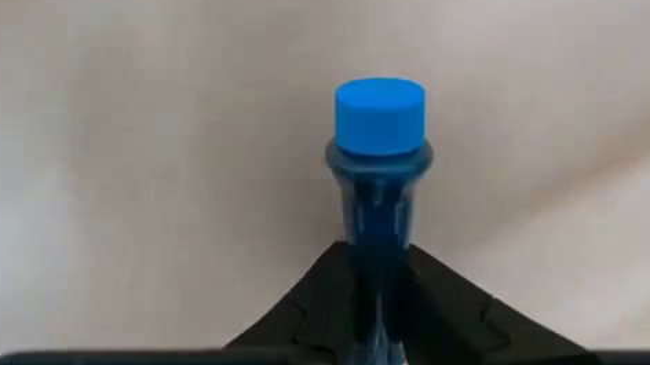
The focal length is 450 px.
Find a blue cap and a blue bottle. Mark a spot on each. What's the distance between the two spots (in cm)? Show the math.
Blue cap: pixel (379, 102), depth: about 7.7 cm
Blue bottle: pixel (379, 150), depth: about 7.9 cm
Gap across the image: about 0.8 cm
Depth gap = 7.9 - 7.7 = 0.2 cm
Straight-line distance = sqrt(gap across the image^2 + depth gap^2) = sqrt(0.8^2 + 0.2^2) = 0.8 cm
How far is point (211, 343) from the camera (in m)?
0.117
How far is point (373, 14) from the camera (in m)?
0.094
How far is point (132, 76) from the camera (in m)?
0.092
